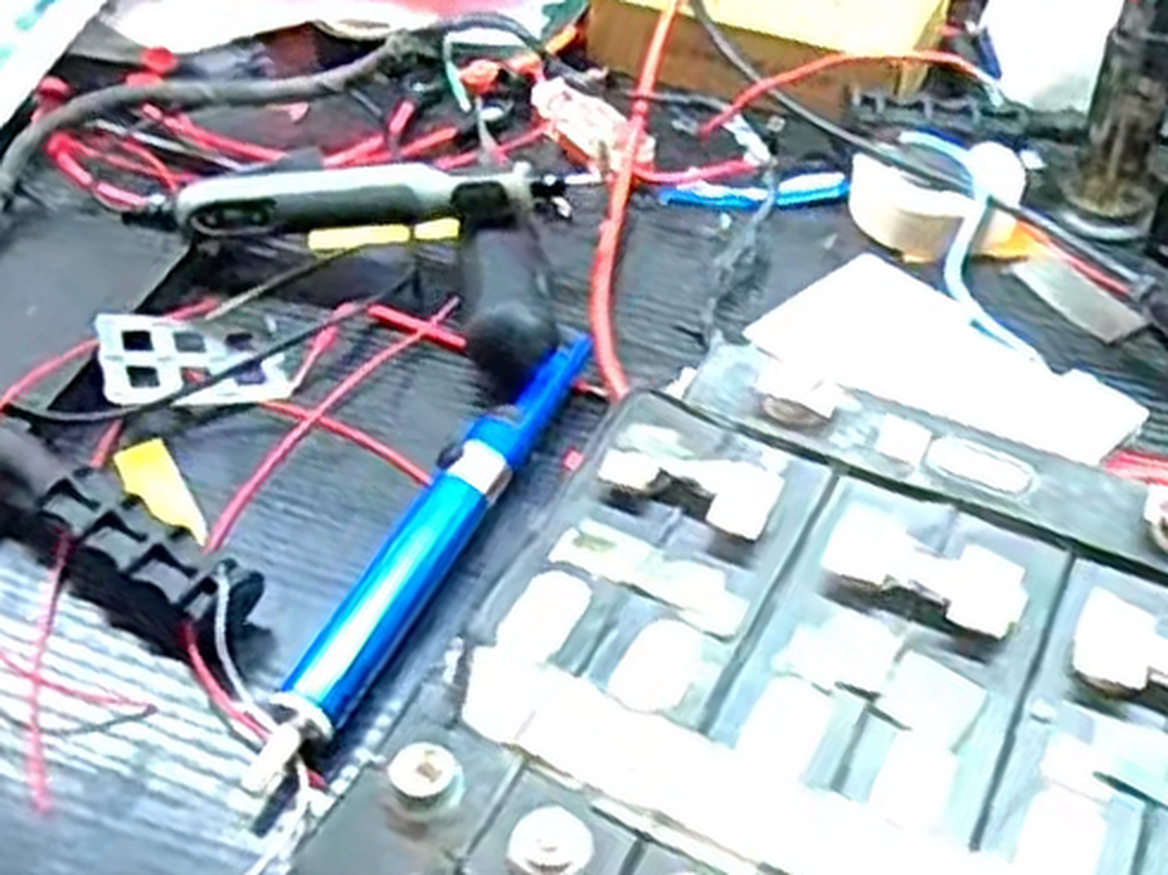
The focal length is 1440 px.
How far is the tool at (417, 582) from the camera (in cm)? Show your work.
Edges: (582, 332), (249, 793)
Actual span across the view ≈ 17.6 cm
Apparent span = √((582 - 249)² + (793 - 332)²) = 569 px
Distance = focal length × actual span / apparent span = 1440 × 17.6 / 569 = 44.5 cm
